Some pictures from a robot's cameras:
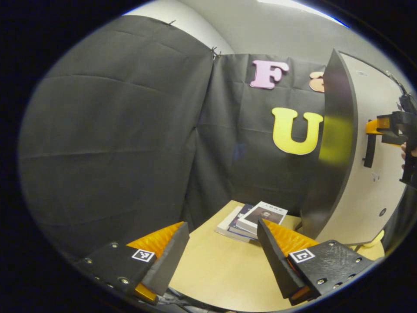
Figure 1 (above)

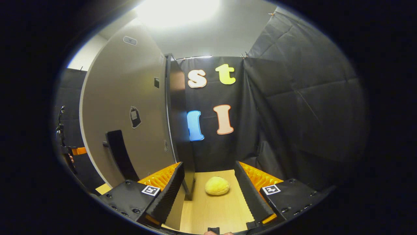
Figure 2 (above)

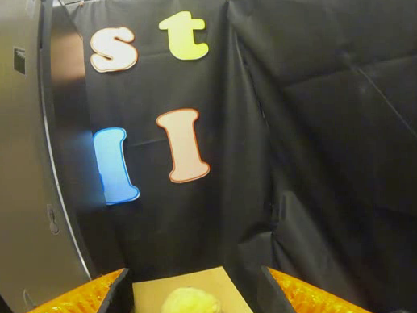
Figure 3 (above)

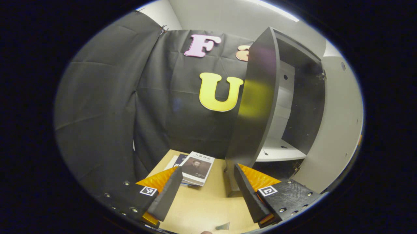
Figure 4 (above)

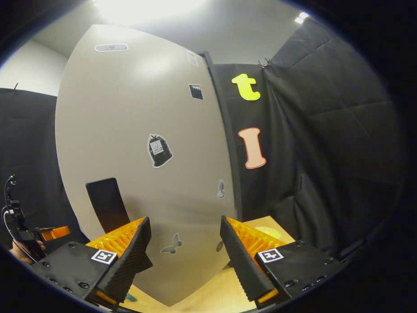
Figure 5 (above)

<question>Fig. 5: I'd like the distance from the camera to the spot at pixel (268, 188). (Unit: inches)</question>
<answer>Approximately 41 inches.</answer>
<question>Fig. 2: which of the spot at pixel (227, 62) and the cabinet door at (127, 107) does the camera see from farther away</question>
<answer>The spot at pixel (227, 62) sits farther back.</answer>
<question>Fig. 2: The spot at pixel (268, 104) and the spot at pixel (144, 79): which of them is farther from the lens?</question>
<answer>The spot at pixel (268, 104) sits farther back.</answer>
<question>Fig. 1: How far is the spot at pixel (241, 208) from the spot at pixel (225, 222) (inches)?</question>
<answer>Around 7 inches.</answer>
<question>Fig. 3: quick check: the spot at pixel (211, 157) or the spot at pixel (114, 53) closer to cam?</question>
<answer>The spot at pixel (114, 53) is in front.</answer>
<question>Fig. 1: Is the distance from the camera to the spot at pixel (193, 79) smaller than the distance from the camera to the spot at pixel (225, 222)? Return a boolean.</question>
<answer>false</answer>
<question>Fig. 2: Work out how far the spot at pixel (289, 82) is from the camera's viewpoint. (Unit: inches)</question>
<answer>The camera is 17 inches from the spot at pixel (289, 82).</answer>
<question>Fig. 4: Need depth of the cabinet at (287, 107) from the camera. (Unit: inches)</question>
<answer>About 21 inches from the camera.</answer>
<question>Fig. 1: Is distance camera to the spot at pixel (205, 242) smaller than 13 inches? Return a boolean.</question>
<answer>false</answer>
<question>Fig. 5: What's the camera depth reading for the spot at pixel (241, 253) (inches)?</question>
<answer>Somewhere near 3 inches.</answer>
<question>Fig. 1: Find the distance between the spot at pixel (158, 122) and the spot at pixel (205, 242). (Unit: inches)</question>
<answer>Just about 27 inches.</answer>
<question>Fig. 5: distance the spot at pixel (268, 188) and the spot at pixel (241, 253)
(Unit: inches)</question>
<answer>It comes to 43 inches.</answer>
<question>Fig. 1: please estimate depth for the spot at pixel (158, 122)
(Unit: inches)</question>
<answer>That's 28 inches.</answer>
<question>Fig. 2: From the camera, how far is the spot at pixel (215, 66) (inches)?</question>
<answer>The camera is 40 inches from the spot at pixel (215, 66).</answer>
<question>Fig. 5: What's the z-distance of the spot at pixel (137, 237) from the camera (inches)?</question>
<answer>4 inches.</answer>
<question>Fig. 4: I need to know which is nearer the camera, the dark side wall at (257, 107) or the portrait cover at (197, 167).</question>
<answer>Should be the dark side wall.</answer>
